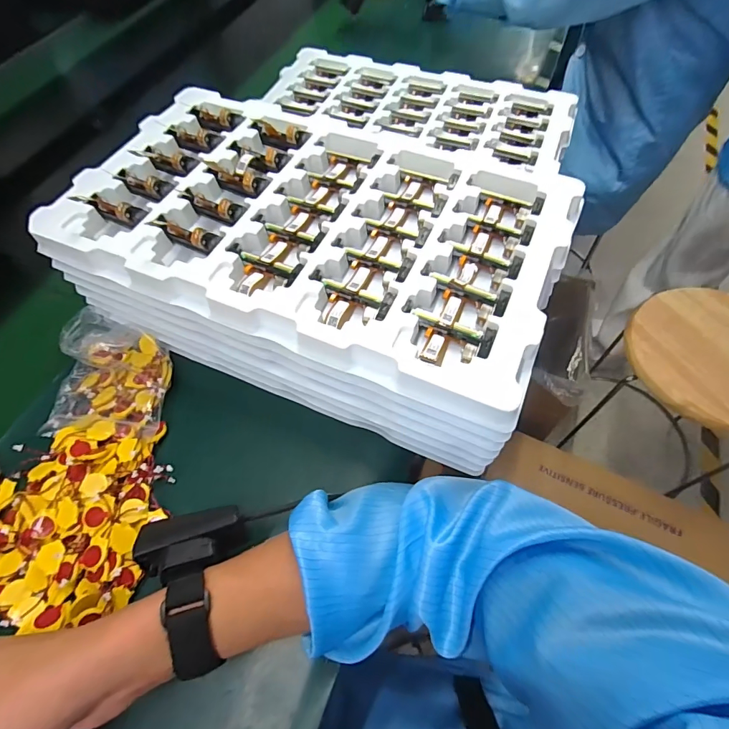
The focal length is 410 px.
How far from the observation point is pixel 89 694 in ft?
0.74

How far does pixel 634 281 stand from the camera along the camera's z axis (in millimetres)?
1021

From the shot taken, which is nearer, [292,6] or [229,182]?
[229,182]

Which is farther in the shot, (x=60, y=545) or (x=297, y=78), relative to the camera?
(x=297, y=78)

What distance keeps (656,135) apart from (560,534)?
0.91 metres

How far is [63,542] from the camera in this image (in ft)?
1.11

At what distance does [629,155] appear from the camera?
825 millimetres

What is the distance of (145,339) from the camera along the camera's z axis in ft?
1.38

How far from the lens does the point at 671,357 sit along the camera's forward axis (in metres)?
0.73

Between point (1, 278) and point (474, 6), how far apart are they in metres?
0.79

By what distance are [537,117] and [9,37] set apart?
1.03 metres

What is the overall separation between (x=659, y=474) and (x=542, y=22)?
3.486 feet

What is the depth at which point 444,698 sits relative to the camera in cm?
44.4

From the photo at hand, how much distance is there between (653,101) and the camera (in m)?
0.75

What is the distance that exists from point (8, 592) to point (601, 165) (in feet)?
3.71

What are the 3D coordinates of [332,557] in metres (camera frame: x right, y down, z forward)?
(-0.020, 0.122, 0.263)

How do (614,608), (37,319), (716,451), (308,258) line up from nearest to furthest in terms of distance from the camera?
1. (614,608)
2. (308,258)
3. (37,319)
4. (716,451)

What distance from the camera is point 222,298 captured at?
0.31 m

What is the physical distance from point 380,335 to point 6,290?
21.68 inches

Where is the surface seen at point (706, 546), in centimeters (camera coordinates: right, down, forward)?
(66.2, 35.2, 78.3)

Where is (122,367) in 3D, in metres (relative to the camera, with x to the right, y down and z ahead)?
(-0.236, 0.002, 0.411)

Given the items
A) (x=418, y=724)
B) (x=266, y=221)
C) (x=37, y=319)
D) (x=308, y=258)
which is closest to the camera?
(x=308, y=258)

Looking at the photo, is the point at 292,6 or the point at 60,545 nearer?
the point at 60,545
